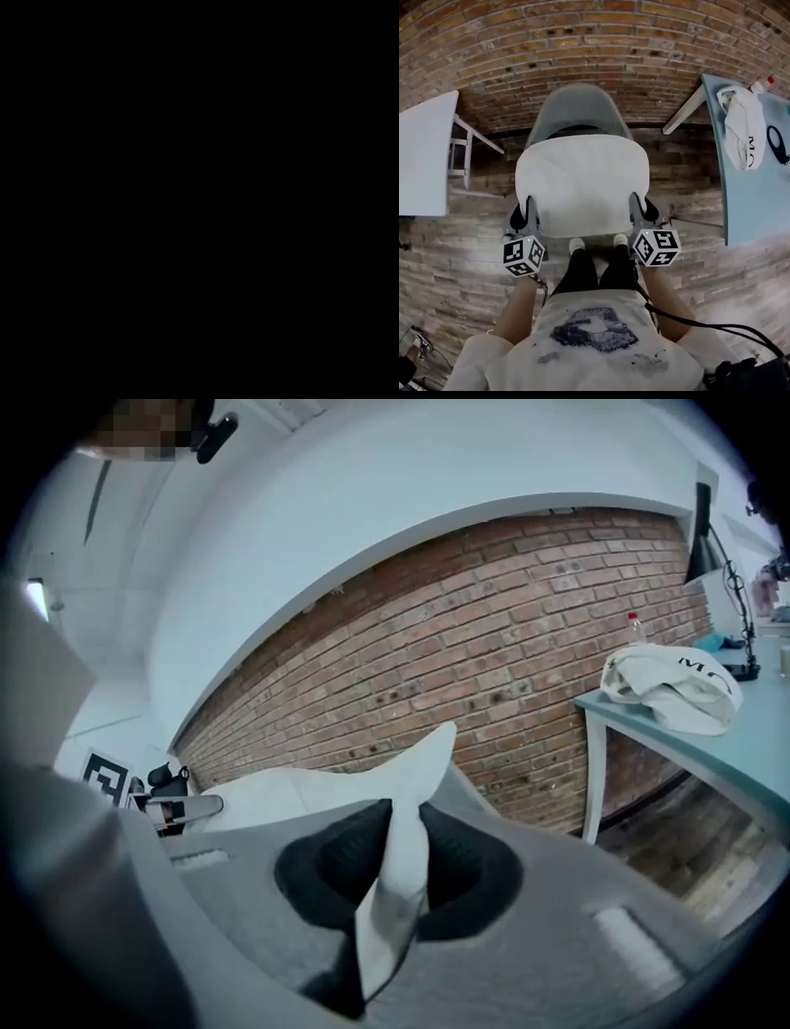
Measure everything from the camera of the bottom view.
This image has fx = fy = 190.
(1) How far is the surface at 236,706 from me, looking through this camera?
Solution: 965 millimeters
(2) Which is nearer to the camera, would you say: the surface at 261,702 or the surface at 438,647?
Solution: the surface at 438,647
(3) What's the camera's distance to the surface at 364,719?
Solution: 731 millimeters
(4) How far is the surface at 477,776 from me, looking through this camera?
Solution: 659 millimeters
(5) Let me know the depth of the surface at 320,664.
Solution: 733 millimeters
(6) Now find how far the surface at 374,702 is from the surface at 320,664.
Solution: 287 millimeters
